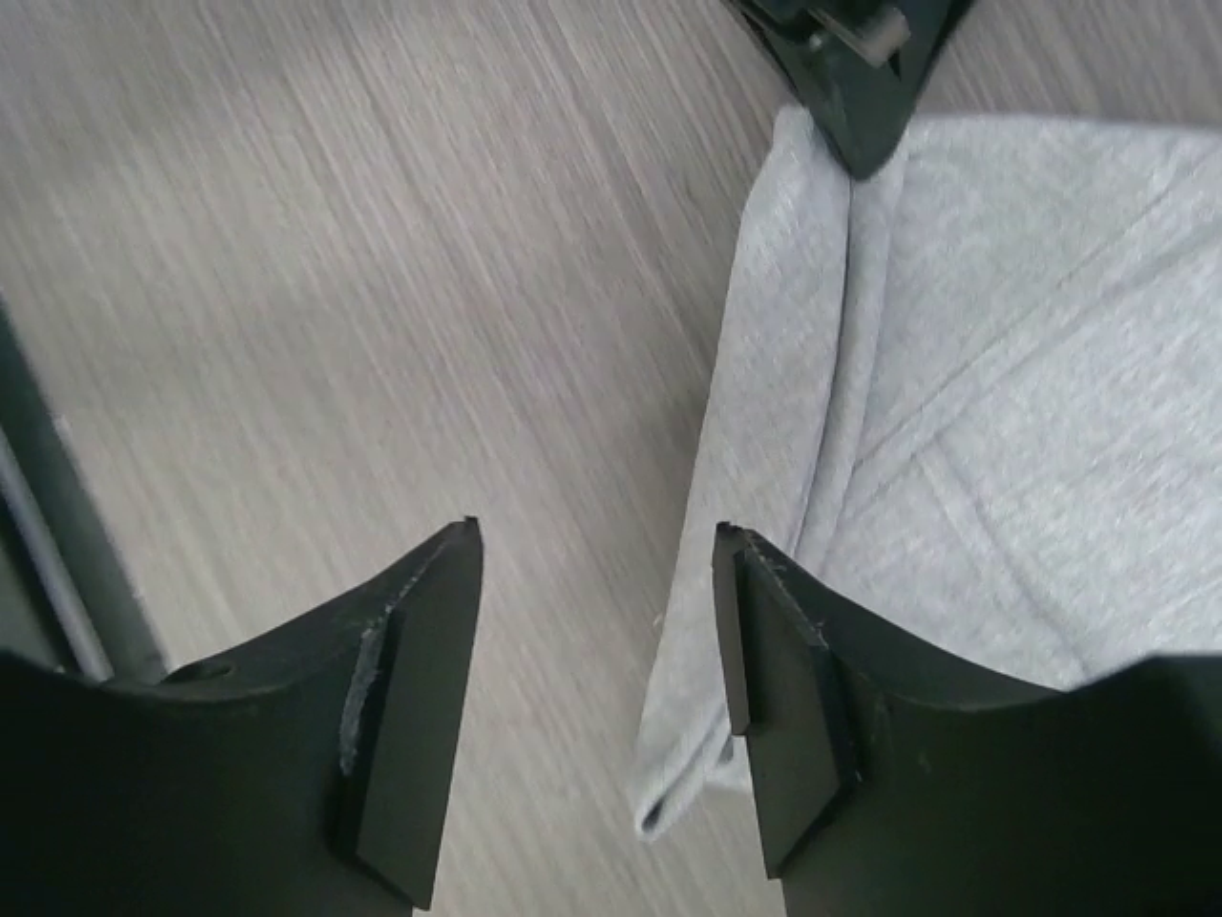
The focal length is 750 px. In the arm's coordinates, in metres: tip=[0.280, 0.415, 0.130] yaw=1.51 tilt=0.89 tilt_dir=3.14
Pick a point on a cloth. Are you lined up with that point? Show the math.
Cloth: pixel (965, 415)
Where the gripper would land if lowered straight down: (627, 515)
Error right in the image: about 0.113 m
Error up in the image: about 0.035 m
Image right, in the arm's axes = (cos(yaw), sin(yaw)) = (cos(1.51), sin(1.51)) = (0.061, 0.998)
Image up, in the arm's axes = (-sin(yaw), cos(yaw)) = (-0.998, 0.061)
Move = error right * image right + error up * image up = 0.113 * (0.061, 0.998) + 0.035 * (-0.998, 0.061) = (-0.028, 0.115) m
Target = tip + move = (0.280, 0.415) + (-0.028, 0.115) = (0.252, 0.530) m
Length of the move = sqrt((-0.028)^2 + 0.115^2) = 0.118 m
Lined up (within 0.02 m)? 0.118 >= 0.02, so no
